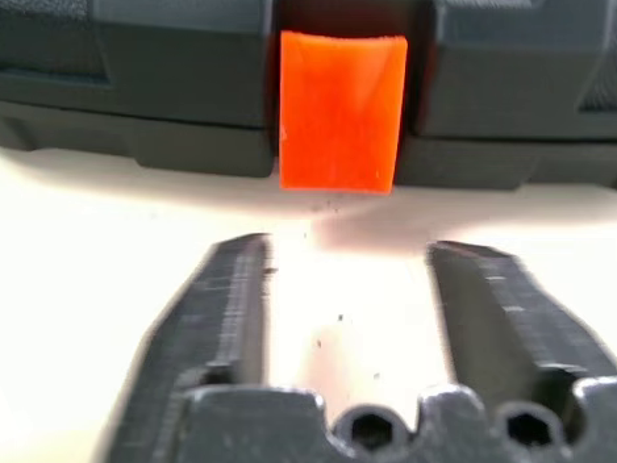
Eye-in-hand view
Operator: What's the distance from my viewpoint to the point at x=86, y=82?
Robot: 128 mm
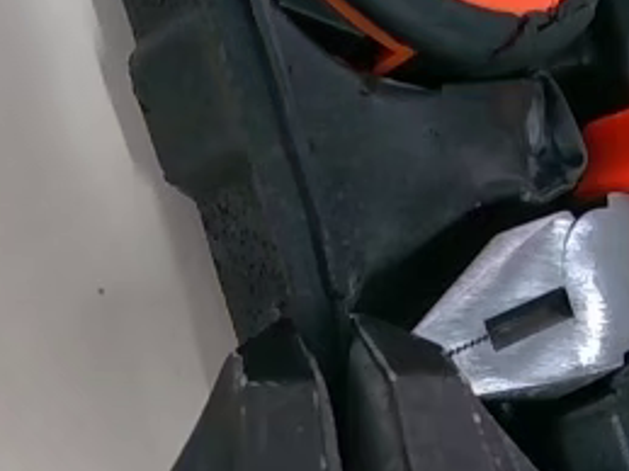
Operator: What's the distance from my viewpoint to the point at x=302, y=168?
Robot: 101 mm
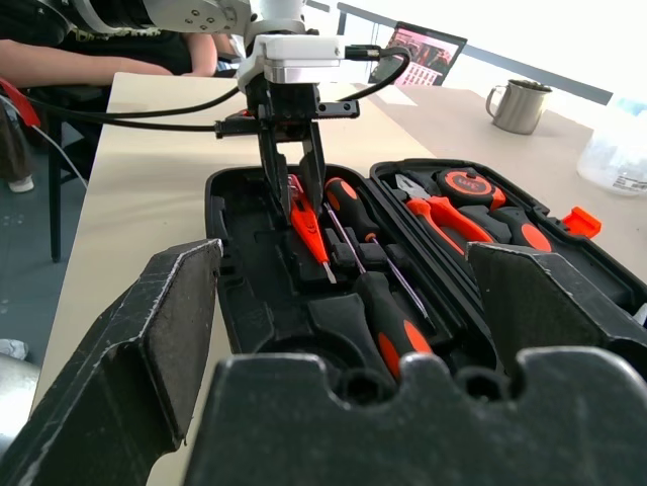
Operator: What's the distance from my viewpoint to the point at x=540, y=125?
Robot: 699 mm
